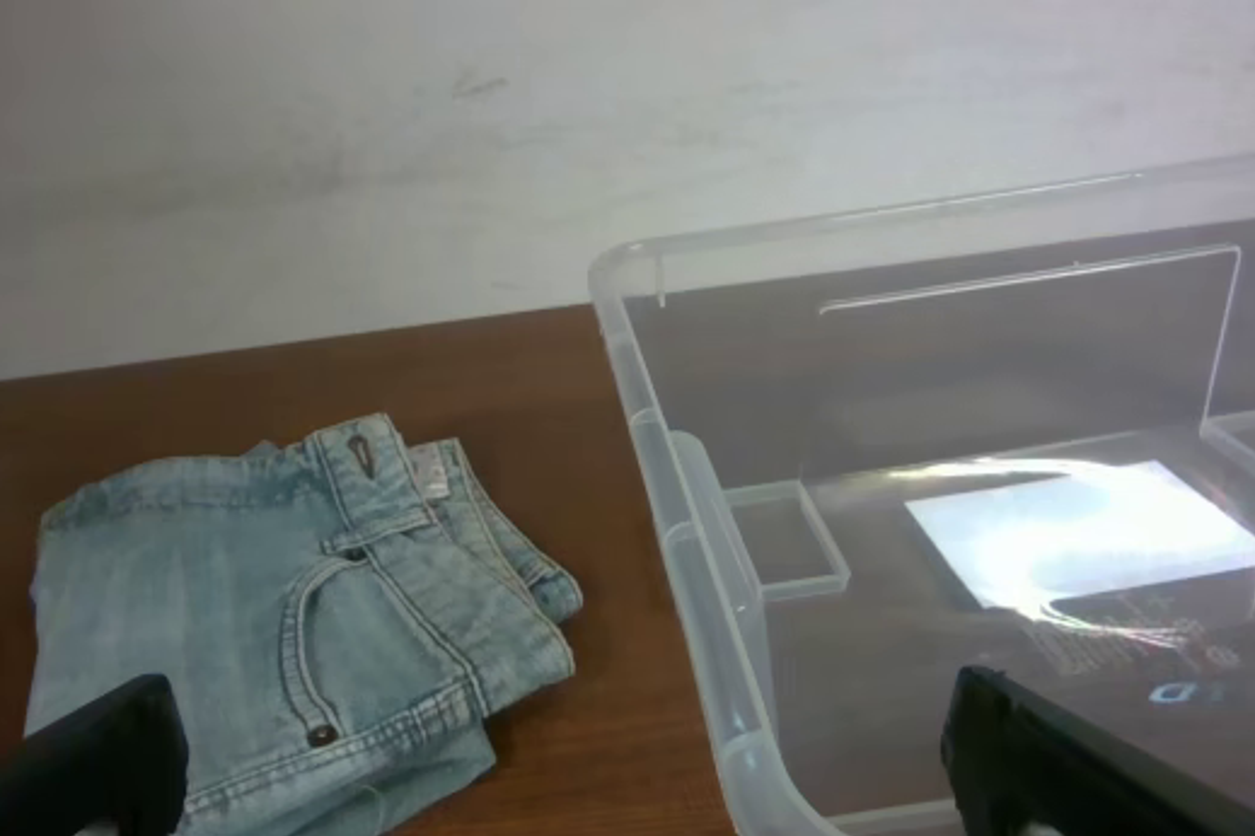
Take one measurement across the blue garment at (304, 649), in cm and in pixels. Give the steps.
Actual size ~ 21.0 cm
Edges: (30, 707), (577, 593)
Size in the image = sqrt((577 - 30)**2 + (707 - 593)**2) = 559 px
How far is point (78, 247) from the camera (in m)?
0.59
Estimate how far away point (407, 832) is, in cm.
27.0
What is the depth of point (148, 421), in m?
0.55
